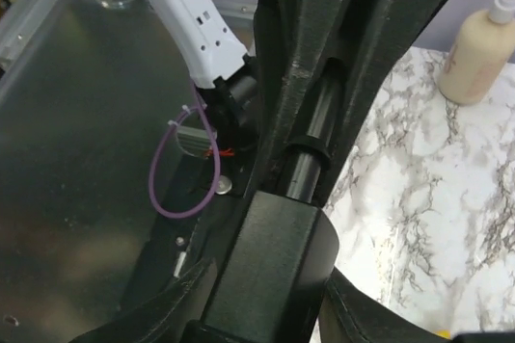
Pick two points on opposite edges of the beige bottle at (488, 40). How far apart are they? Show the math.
Physical size ≈ 7.6 cm
Edge pixels: (462, 24), (510, 55)
Apparent size = √((510 - 462)² + (55 - 24)²) = 57 px
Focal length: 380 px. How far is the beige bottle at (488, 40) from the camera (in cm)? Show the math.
Depth = focal length × physical size / apparent size = 380 × 7.6 / 57 = 50.7 cm
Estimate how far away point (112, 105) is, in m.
0.631
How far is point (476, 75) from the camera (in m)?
0.535
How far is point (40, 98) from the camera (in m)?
0.646
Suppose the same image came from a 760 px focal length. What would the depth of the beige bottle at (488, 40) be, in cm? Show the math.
Depth = focal length × physical size / apparent size = 760 × 7.6 / 57 = 101.3 cm
